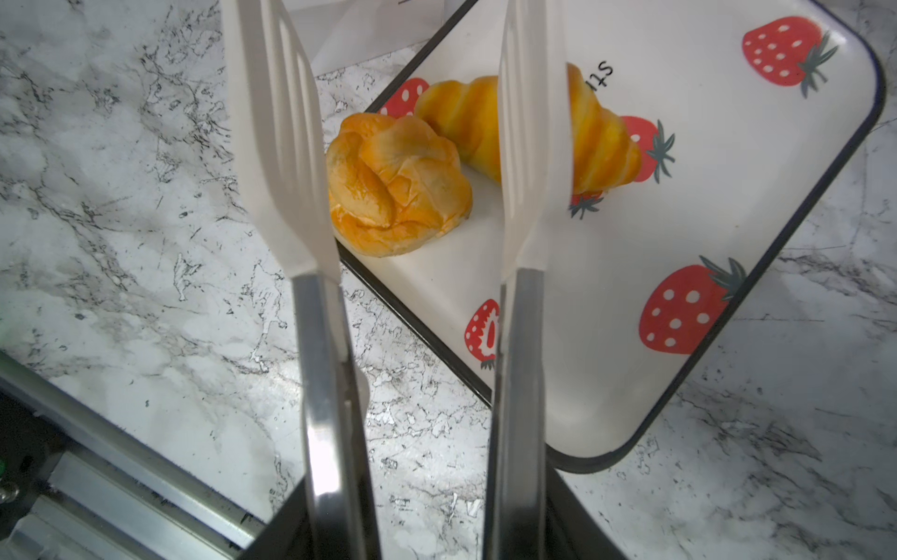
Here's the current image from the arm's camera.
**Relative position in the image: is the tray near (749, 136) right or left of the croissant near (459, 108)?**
right

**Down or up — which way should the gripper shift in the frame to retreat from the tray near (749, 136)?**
down

